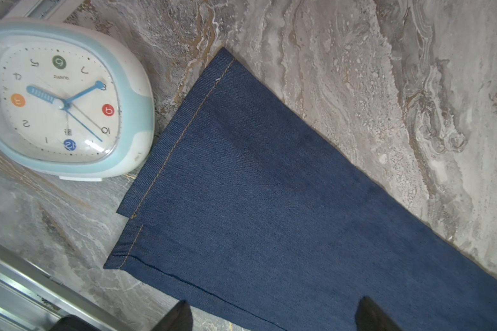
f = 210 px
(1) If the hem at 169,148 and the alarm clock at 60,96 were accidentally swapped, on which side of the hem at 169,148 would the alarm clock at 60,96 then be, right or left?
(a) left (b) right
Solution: (b) right
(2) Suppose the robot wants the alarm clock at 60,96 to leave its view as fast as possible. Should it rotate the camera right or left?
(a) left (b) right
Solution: (b) right
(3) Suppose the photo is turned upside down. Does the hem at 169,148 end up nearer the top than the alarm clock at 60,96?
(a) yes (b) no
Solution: (a) yes
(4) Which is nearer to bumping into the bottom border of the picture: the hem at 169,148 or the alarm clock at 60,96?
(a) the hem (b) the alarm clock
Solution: (a) the hem
